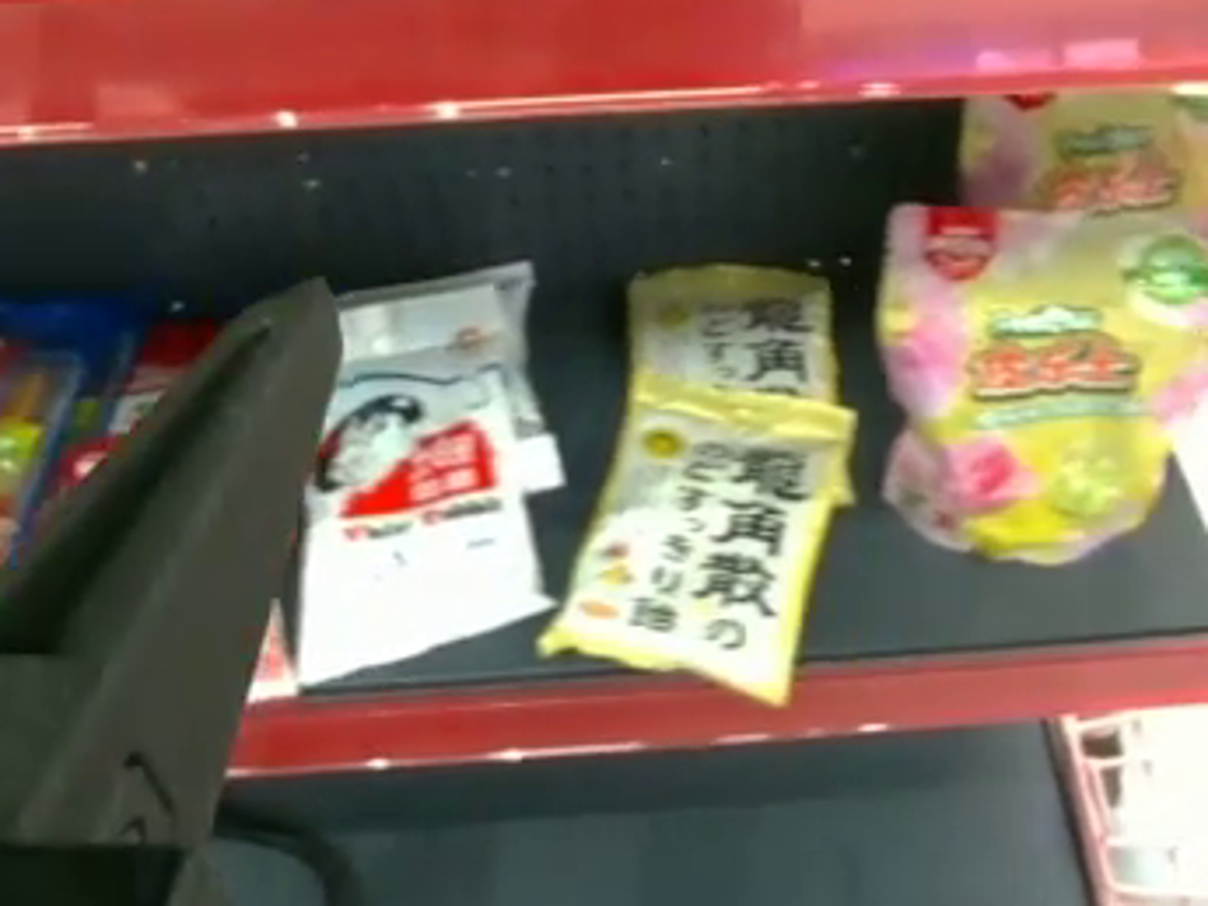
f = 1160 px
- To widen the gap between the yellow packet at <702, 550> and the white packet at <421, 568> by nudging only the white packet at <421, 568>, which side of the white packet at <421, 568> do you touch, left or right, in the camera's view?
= right
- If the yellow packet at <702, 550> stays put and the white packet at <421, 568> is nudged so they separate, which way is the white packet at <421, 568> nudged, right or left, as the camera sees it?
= left
